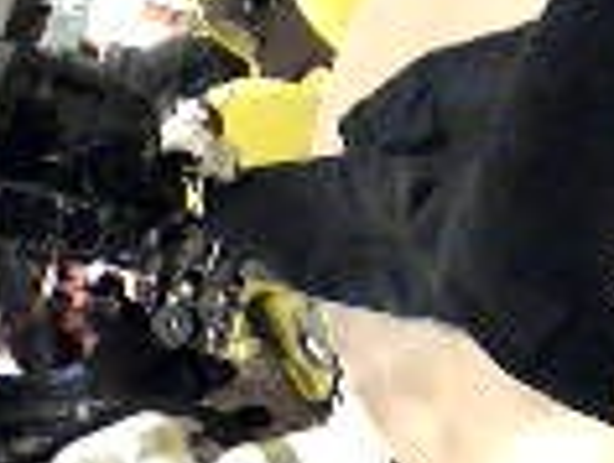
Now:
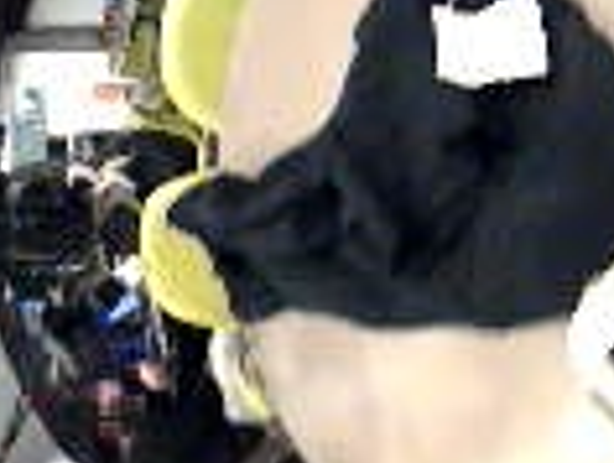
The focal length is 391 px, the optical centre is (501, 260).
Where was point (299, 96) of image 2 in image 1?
out of view
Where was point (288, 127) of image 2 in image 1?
[458, 24]
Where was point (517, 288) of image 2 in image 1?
moved
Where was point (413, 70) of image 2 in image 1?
out of view
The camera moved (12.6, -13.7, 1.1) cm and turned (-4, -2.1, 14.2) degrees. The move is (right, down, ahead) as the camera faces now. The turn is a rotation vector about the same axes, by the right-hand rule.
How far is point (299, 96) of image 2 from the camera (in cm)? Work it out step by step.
Same point in image 1: out of view, so can't triangulate
Depth ≈ 36.0 cm
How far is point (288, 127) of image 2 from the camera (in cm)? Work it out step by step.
Same point in image 1: (458, 24)
Lens distortion: too large to triangulate
Depth ≈ 37.8 cm
